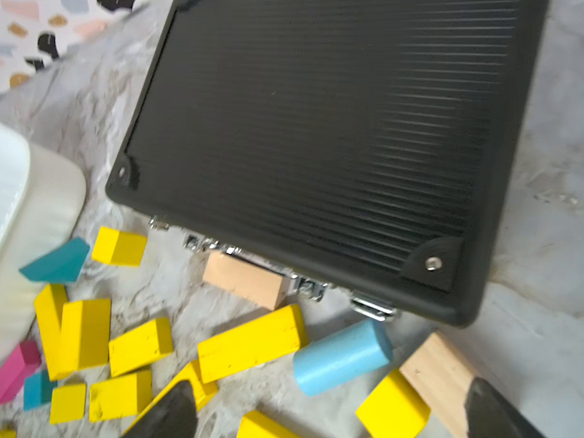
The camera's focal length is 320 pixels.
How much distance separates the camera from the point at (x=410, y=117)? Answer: About 6.7 in.
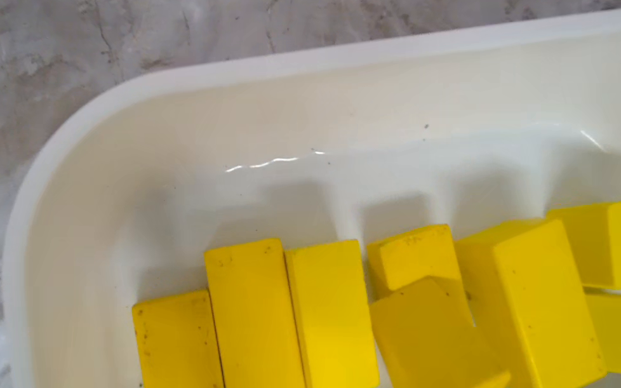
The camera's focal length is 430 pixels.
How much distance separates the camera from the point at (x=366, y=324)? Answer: About 5.7 in.
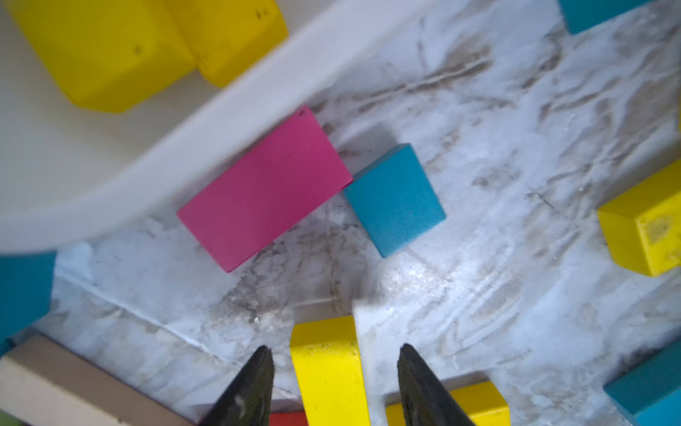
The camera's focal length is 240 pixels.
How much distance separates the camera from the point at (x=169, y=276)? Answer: About 4.1 in.
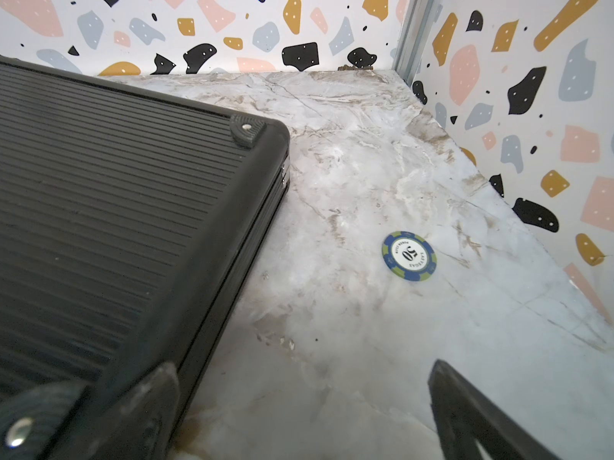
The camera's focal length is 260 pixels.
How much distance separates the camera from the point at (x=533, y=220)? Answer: About 10.5 in.
